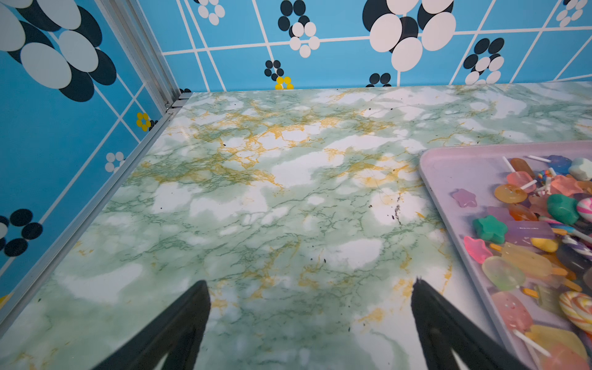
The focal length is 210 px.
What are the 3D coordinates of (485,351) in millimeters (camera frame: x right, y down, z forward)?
(54, 51, 63)

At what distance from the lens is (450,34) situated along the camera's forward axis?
0.372m

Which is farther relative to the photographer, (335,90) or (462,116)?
(335,90)

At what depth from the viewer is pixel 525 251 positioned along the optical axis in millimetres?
170

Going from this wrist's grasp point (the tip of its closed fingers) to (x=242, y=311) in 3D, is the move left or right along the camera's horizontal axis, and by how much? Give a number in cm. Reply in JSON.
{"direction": "left", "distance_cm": 4.9}

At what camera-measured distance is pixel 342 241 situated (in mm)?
193

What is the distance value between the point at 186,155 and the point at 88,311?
0.561 feet

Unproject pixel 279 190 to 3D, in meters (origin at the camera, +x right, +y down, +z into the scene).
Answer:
(-0.030, 0.017, 0.235)

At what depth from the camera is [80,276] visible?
18.1 cm

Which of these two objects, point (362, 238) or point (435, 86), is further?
point (435, 86)

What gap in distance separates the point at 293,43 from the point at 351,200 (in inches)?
11.77

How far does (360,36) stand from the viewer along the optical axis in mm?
370

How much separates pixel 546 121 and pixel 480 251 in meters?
0.274

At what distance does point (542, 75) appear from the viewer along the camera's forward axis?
1.368ft

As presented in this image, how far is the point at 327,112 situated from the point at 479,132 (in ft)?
0.718

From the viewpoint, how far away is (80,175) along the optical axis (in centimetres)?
26.8

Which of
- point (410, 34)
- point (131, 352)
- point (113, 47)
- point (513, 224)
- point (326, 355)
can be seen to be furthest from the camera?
point (410, 34)

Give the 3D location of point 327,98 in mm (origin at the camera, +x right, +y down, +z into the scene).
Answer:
(38, -127, 371)

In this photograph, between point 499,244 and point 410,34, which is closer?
point 499,244

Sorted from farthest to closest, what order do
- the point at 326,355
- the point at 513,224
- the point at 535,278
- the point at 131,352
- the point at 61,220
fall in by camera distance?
the point at 61,220 > the point at 513,224 > the point at 535,278 > the point at 326,355 > the point at 131,352

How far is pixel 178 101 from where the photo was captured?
0.405m

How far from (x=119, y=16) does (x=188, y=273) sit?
1.265ft

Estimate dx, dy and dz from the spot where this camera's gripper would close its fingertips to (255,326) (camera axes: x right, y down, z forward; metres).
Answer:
(-0.038, 0.055, 0.057)

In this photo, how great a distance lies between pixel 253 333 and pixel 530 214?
26.0 cm

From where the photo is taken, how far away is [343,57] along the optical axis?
392mm

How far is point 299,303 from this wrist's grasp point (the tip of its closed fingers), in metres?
0.080

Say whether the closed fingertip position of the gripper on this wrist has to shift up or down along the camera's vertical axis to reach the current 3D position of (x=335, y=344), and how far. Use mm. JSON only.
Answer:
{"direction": "down", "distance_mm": 61}
